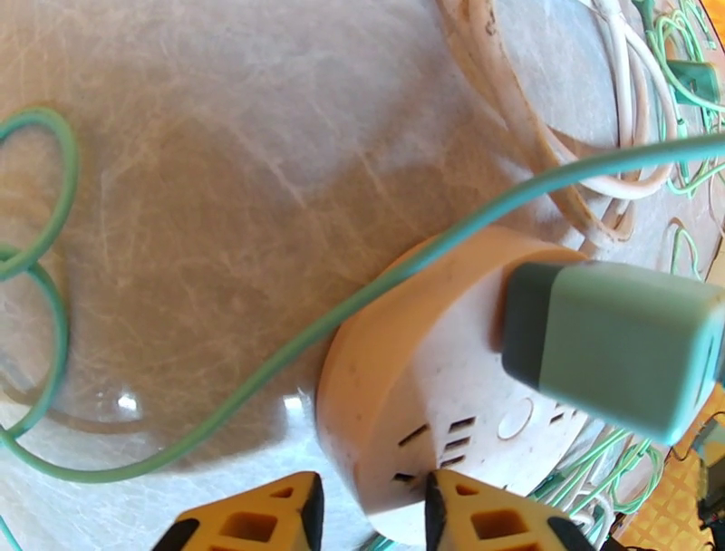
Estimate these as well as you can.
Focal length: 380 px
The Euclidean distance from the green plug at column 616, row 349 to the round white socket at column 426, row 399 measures 40 mm.
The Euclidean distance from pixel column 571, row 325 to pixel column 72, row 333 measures 107 mm.
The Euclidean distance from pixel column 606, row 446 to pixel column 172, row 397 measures 206 mm.
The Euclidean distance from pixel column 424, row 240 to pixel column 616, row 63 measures 133 mm.
